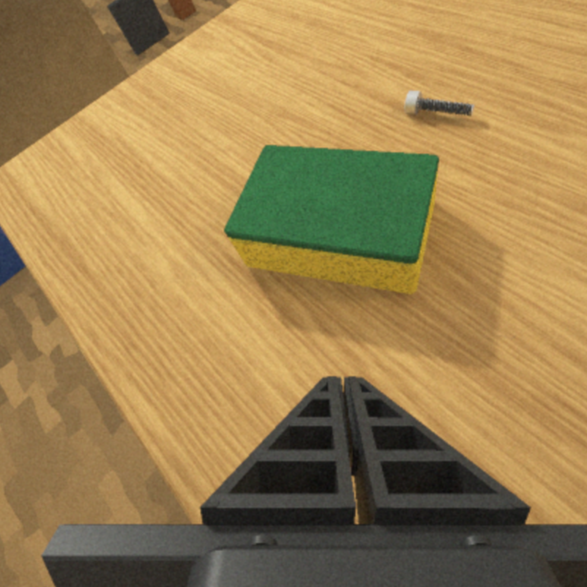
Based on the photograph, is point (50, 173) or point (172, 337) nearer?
point (172, 337)

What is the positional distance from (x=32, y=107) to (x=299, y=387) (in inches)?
60.94

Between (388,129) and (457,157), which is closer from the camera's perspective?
(457,157)

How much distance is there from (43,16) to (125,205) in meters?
1.33

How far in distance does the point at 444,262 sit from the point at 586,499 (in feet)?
0.40

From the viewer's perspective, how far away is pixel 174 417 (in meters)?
0.21

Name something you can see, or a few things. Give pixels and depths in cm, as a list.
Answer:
- sponge (337, 214): 20.2 cm
- bolt (435, 106): 26.1 cm

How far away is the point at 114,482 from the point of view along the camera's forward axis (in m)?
1.14

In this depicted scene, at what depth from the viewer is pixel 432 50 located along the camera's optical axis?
1.000 ft

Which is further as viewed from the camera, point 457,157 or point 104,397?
point 104,397

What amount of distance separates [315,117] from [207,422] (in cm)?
23.0

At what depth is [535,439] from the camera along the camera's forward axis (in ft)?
0.54

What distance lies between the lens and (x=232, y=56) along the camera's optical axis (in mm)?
368

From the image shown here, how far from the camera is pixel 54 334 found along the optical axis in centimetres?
145.4

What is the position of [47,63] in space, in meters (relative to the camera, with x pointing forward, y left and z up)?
(1.273, 0.777, 0.730)

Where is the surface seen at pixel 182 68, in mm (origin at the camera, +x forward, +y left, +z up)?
(379, 106, 216)

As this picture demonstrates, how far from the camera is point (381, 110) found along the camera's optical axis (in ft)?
0.94

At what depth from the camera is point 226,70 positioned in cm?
35.9
